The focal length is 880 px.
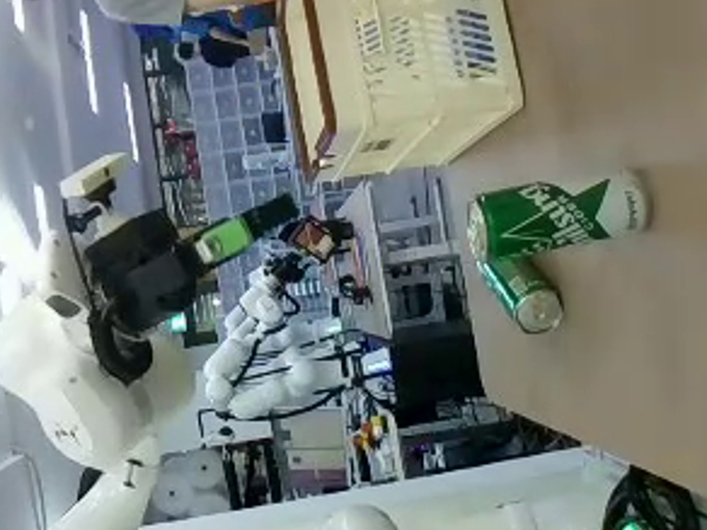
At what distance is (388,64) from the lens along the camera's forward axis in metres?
0.85

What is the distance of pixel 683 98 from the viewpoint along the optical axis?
639 mm

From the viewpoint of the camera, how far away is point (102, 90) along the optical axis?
499.3 cm

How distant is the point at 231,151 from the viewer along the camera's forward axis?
16.131ft

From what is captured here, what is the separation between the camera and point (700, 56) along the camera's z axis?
1.944 feet

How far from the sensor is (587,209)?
0.70 meters

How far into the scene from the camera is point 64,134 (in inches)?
194.44
